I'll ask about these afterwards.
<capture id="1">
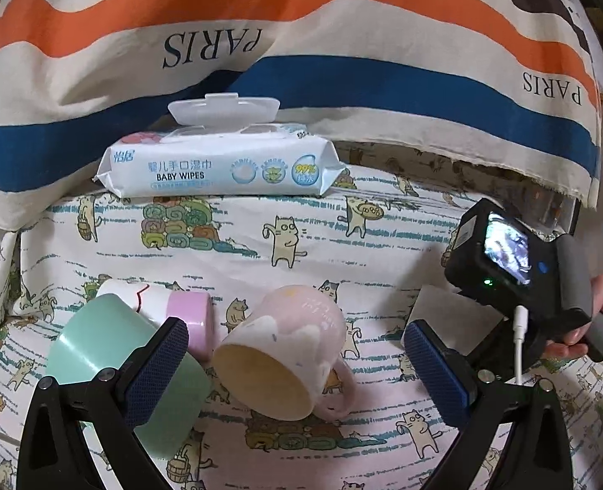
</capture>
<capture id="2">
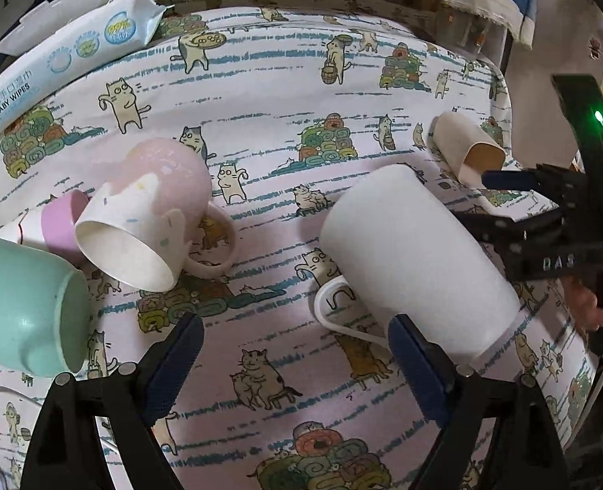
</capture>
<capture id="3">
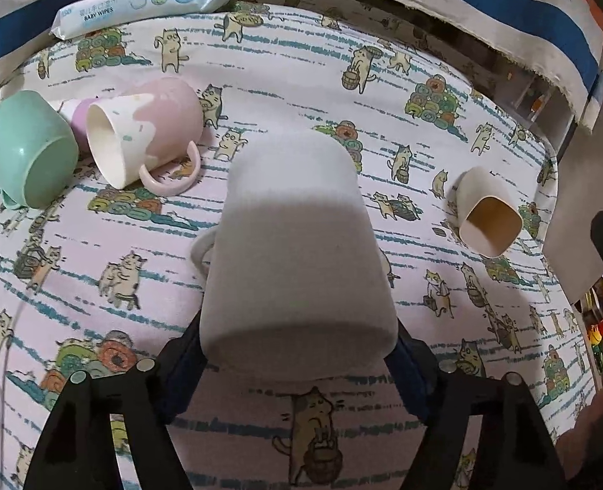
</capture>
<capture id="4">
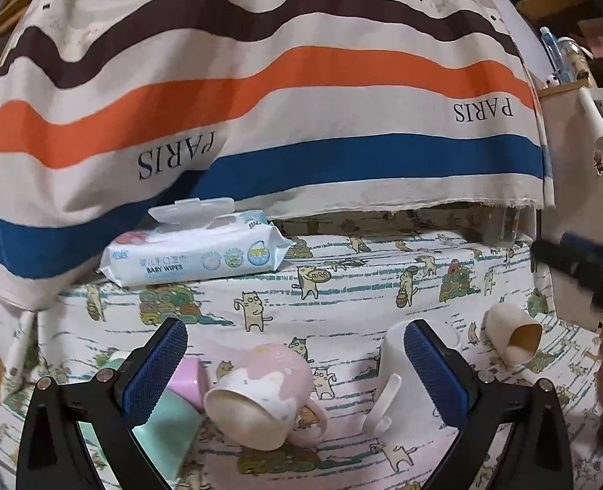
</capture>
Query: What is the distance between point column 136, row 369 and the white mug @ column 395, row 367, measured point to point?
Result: 191 millimeters
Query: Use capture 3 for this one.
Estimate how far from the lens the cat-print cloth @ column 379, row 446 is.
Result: 100 millimeters
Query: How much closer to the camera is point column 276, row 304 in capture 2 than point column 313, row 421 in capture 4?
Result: 58 millimeters
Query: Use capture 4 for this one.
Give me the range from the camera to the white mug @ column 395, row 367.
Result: 188 millimeters
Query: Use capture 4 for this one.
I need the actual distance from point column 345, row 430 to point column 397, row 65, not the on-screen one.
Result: 484 millimeters
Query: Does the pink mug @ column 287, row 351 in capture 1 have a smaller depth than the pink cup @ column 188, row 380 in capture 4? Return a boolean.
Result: true
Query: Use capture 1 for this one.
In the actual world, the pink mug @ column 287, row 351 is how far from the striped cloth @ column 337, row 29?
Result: 301 millimeters
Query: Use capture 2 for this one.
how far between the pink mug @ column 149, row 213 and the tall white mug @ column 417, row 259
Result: 143 millimeters
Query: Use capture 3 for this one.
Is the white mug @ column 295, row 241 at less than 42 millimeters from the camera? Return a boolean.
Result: false
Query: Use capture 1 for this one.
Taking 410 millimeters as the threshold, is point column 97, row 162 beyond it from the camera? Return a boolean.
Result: false
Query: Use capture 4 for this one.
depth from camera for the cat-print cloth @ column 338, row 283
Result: 299 millimeters
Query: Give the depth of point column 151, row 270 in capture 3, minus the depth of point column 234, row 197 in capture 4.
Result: -193 millimeters
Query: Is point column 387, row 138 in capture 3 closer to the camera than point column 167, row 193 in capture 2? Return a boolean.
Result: false
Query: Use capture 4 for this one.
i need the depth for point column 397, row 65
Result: 303 millimeters
